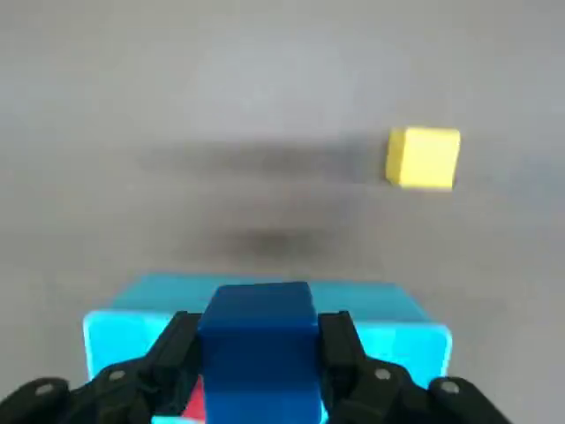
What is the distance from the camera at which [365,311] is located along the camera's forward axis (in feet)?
1.037

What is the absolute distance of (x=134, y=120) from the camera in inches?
13.28

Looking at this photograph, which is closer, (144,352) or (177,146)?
(177,146)

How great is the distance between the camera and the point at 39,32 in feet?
1.031

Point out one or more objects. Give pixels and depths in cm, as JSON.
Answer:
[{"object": "blue block", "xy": [258, 349], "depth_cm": 12.3}]

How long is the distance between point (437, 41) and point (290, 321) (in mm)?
318

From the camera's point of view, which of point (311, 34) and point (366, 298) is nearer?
point (311, 34)

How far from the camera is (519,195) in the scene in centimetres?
36.4

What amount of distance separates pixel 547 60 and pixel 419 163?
6.65 inches

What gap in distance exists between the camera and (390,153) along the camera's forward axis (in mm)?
341

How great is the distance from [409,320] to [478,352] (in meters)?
0.191

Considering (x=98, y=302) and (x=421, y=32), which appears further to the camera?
(x=98, y=302)

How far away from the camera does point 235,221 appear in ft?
1.206

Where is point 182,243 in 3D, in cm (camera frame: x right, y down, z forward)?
(-11.3, 3.0, 37.3)

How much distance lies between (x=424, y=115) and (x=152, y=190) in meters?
0.288

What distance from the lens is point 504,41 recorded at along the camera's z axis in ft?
1.058

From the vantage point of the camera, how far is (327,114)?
339mm

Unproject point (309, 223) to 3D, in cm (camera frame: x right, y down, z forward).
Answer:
(2.6, 0.8, 36.9)
